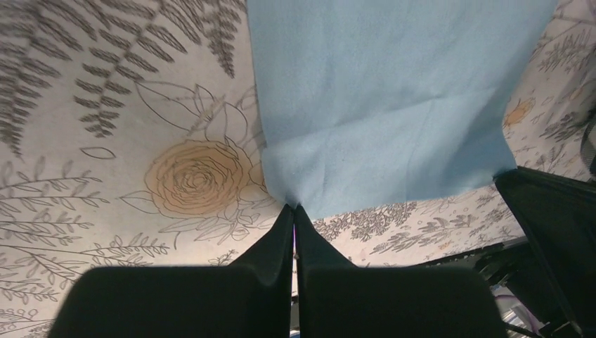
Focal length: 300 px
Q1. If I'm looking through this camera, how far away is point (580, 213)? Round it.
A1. 14 centimetres.

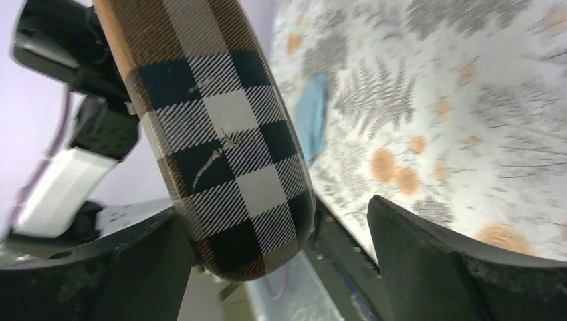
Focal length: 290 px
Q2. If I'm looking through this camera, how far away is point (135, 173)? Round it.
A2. 74 centimetres.

